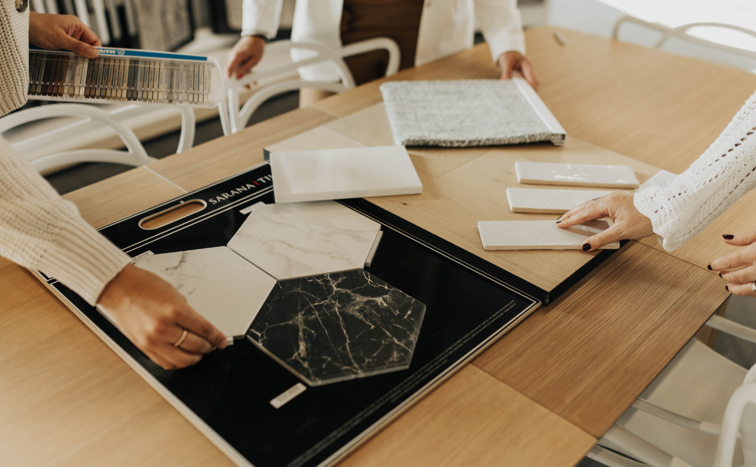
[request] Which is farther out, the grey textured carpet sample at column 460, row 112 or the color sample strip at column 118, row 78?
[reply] the grey textured carpet sample
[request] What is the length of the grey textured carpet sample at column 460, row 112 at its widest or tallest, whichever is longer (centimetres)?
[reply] 26.3 centimeters
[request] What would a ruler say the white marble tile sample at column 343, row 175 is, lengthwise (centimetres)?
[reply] 19.9 centimeters
